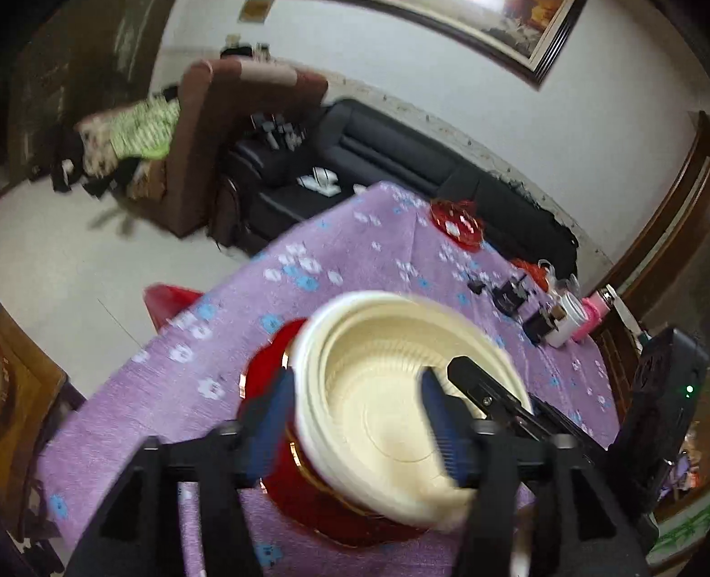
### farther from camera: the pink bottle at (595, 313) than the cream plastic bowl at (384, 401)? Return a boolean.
true

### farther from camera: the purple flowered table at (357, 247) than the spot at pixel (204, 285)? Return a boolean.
false

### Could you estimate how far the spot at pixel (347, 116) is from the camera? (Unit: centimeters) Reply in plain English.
The camera is separated from the spot at pixel (347, 116) by 138.9 cm.

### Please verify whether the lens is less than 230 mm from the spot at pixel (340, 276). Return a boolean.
false

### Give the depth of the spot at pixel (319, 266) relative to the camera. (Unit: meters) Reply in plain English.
The camera sees the spot at pixel (319, 266) at a depth of 0.356 m.

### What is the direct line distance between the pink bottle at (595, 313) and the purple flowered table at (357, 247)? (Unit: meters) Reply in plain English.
The pink bottle at (595, 313) and the purple flowered table at (357, 247) sit about 0.664 m from each other.

